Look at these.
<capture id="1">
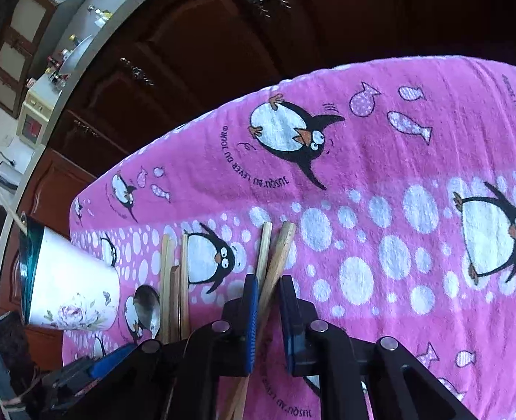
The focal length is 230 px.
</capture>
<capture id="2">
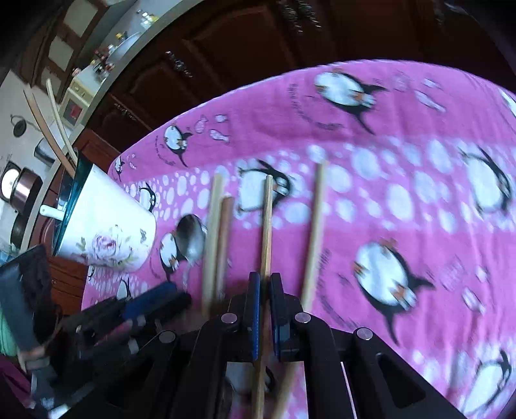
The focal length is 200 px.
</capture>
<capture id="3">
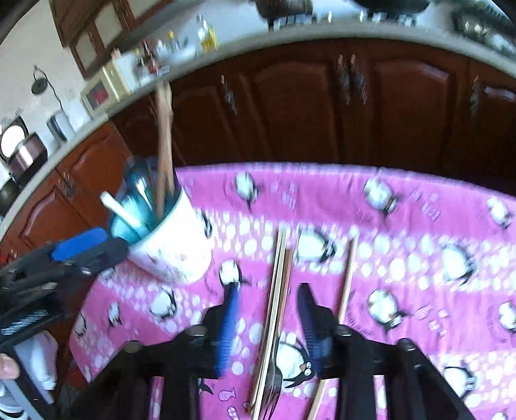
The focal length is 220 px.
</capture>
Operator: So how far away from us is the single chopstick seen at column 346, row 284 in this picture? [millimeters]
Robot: 212
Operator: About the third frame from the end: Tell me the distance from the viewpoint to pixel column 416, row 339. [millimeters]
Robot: 77
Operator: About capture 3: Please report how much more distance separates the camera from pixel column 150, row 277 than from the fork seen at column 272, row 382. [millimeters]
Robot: 150
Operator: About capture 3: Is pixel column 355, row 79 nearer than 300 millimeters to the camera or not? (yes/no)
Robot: no
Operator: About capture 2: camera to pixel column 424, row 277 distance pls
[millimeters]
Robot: 84
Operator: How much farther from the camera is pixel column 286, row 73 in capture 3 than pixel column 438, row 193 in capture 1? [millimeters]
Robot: 498
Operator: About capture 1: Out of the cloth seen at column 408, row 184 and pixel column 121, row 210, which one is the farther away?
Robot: pixel column 121, row 210
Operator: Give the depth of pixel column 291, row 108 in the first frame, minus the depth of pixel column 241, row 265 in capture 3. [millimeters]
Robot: -158
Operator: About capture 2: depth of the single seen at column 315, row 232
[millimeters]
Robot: 126
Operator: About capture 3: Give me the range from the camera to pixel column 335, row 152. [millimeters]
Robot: 732
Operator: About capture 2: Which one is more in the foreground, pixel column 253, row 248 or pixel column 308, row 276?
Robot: pixel column 308, row 276
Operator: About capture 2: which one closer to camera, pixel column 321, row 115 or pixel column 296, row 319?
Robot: pixel column 296, row 319
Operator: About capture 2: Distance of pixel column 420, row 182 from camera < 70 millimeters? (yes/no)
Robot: no
